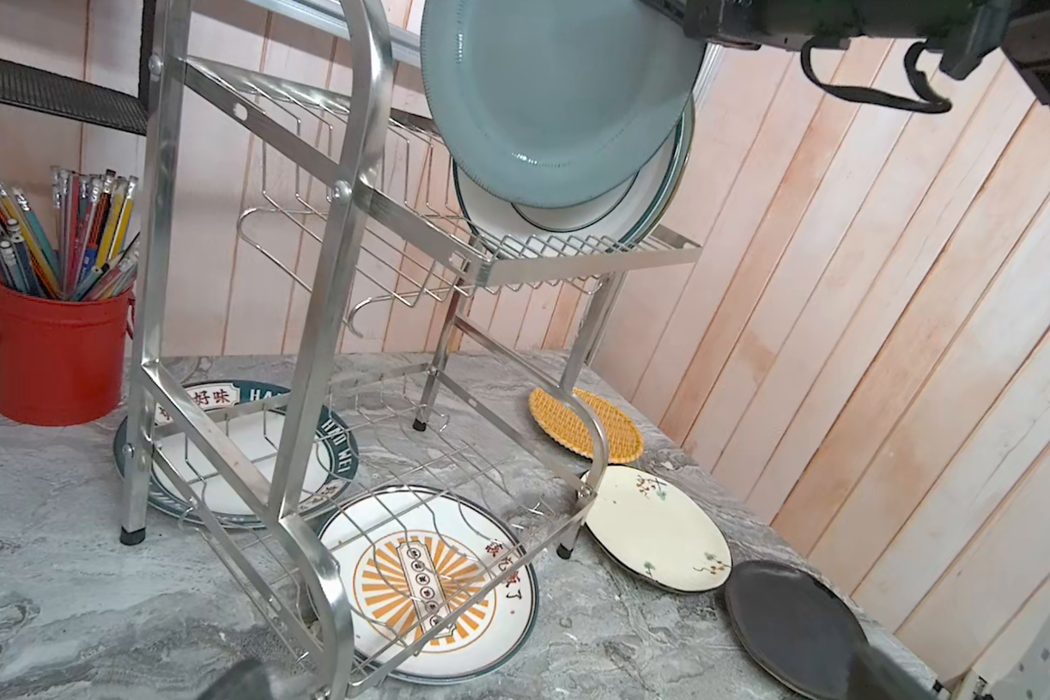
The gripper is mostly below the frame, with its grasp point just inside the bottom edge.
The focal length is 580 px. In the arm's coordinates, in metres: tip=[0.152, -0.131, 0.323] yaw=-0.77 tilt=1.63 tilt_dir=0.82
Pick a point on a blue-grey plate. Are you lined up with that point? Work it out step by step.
Blue-grey plate: at (554, 19)
Where the gripper would land if it went straight down: below the image
Offset right in the image ≈ -0.041 m
Offset up in the image ≈ 0.399 m
Image right, in the arm's axes = (cos(yaw), sin(yaw)) = (cos(-0.77), sin(-0.77)) = (0.718, -0.696)
Image up, in the arm's axes = (-sin(yaw), cos(yaw)) = (0.696, 0.718)
Move = offset right × image right + offset up × image up = -0.041 × (0.718, -0.696) + 0.399 × (0.696, 0.718) = (0.248, 0.315) m
Goal = tip + move = (0.152, -0.131) + (0.248, 0.315) = (0.400, 0.184) m
Distance to move = √(0.248² + 0.315²) = 0.401 m
Lined up (within 0.02 m)? 0.401 ≥ 0.02, so no
